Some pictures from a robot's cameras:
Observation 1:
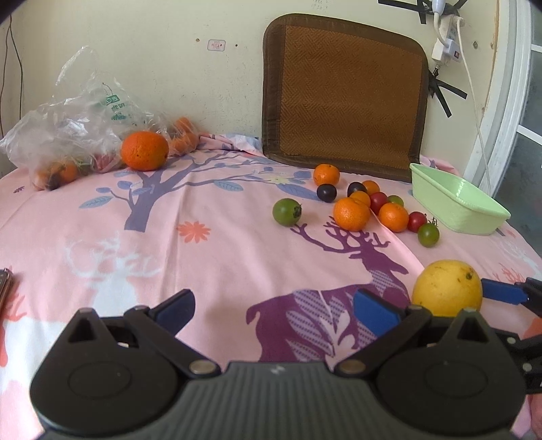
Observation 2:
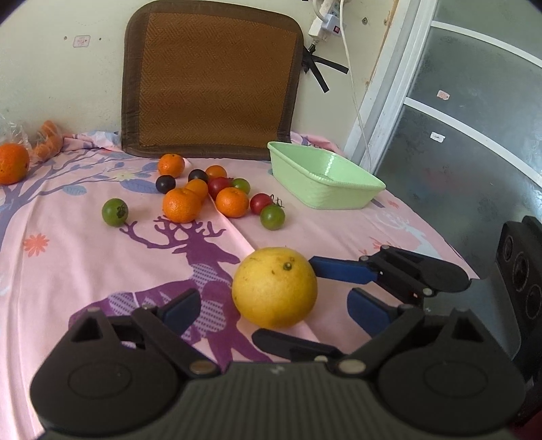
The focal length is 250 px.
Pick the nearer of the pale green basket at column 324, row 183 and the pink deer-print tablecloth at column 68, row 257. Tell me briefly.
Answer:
the pink deer-print tablecloth
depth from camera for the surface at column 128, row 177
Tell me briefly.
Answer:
It's 30.2 centimeters away.
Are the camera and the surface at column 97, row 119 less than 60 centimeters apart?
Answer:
yep
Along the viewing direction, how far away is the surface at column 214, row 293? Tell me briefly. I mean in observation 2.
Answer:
Its depth is about 19.4 centimeters.
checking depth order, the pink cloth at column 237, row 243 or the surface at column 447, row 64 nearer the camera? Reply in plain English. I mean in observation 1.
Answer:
The pink cloth at column 237, row 243, by the look of it.
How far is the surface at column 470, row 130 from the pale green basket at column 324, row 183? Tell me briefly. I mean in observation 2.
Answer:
Around 44.9 centimeters.
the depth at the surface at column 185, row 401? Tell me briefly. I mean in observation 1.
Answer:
Around 4.5 centimeters.
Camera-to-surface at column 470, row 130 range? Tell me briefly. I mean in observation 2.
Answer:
I'd say 43.3 centimeters.
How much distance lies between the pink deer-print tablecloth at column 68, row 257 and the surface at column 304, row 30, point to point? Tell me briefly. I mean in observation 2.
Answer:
I'd say 61.7 centimeters.
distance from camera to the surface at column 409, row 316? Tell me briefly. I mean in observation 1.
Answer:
8.5 centimeters, roughly.
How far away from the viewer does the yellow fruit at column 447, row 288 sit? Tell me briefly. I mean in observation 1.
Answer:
Approximately 15.1 centimeters.
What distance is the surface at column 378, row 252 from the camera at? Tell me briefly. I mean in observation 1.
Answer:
I'd estimate 24.5 centimeters.
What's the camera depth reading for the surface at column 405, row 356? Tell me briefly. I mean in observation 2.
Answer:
That's 5.7 centimeters.
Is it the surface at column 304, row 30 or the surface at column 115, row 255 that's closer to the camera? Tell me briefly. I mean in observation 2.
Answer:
the surface at column 115, row 255
